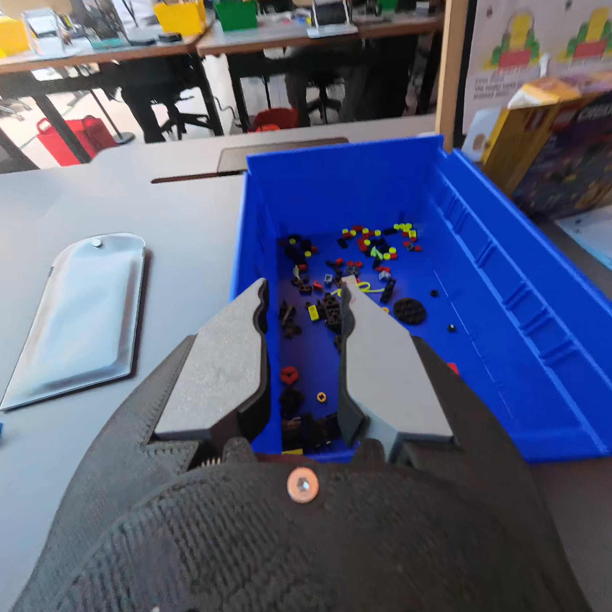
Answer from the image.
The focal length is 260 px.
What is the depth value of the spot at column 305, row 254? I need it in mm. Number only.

320

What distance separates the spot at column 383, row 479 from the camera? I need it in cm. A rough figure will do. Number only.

5

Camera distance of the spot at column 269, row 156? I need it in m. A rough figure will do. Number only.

0.27

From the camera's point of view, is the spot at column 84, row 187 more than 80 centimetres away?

no

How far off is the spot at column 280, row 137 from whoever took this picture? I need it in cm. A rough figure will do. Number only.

54

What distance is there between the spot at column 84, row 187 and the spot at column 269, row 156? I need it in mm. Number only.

415

